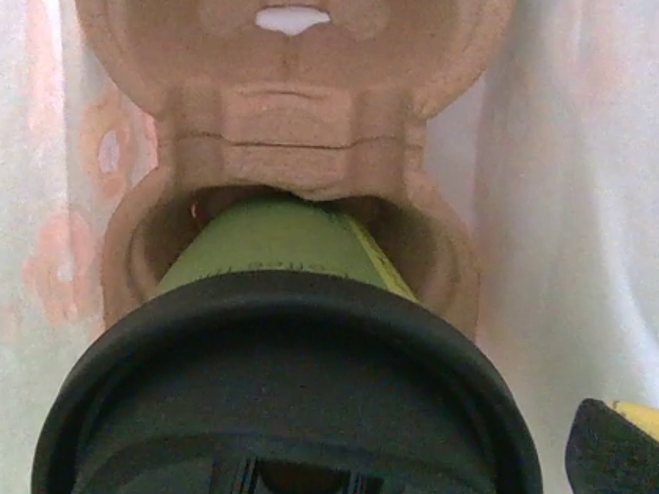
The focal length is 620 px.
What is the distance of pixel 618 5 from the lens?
0.607 feet

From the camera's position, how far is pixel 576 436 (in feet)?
0.32

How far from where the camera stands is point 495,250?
0.688 ft

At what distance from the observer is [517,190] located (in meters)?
0.20

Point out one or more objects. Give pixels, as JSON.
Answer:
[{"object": "olive-green paper cup", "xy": [286, 242]}, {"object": "tan-brown moulded pulp carrier", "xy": [294, 30]}, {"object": "cardboard carrier", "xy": [294, 61]}, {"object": "round black plastic lid", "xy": [286, 430]}]

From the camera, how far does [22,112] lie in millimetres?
202

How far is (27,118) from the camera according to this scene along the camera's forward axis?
20.3cm
